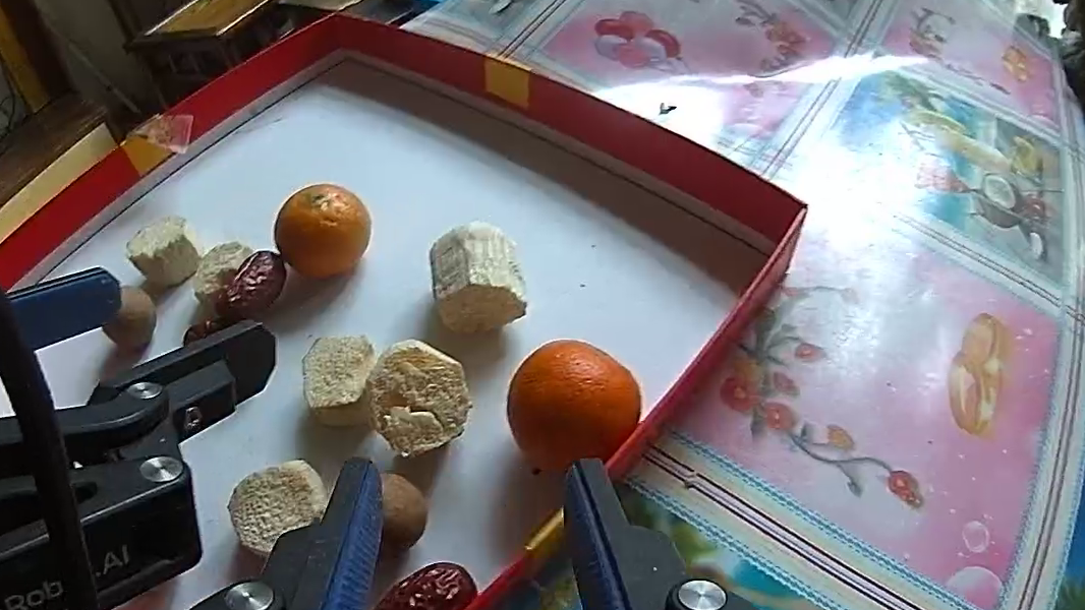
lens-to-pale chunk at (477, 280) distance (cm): 18
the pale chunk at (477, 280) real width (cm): 3
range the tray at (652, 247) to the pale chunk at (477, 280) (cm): 7
